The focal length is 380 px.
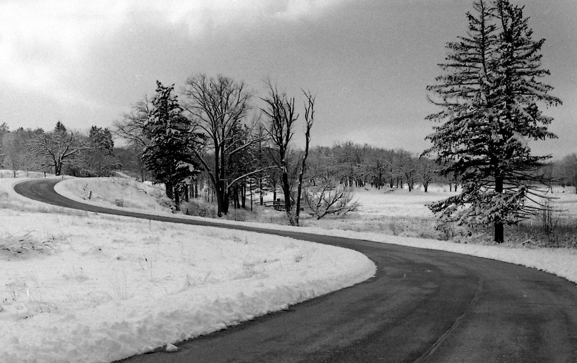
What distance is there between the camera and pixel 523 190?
1917cm

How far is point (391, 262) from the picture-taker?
13062mm

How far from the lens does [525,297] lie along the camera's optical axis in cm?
796

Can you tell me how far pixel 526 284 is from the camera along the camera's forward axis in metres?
9.47

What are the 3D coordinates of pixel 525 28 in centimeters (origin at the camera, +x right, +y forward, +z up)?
(1290, 2064, 836)

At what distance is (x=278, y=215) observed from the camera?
146 feet

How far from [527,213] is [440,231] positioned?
6560 mm

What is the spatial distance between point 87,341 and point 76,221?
14.5 m

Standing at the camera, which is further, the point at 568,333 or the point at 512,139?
the point at 512,139

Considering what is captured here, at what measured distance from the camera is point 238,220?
31.0 metres

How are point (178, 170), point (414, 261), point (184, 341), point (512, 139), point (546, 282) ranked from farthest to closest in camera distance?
point (178, 170)
point (512, 139)
point (414, 261)
point (546, 282)
point (184, 341)

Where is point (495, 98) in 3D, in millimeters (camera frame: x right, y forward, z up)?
(11141, 20406, 4444)

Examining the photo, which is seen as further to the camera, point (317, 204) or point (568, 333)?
point (317, 204)

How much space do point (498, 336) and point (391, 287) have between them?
11.7 feet

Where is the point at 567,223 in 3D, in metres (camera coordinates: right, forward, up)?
(18.71, 25.42, -2.83)

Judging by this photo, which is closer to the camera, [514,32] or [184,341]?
[184,341]

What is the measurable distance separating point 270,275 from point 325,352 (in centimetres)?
477

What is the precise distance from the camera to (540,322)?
20.0ft

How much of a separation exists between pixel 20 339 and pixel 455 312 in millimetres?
6559

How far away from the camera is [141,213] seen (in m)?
27.6

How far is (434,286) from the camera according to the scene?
9031mm

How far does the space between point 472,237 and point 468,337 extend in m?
19.7

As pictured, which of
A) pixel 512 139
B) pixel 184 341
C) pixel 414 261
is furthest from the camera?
pixel 512 139
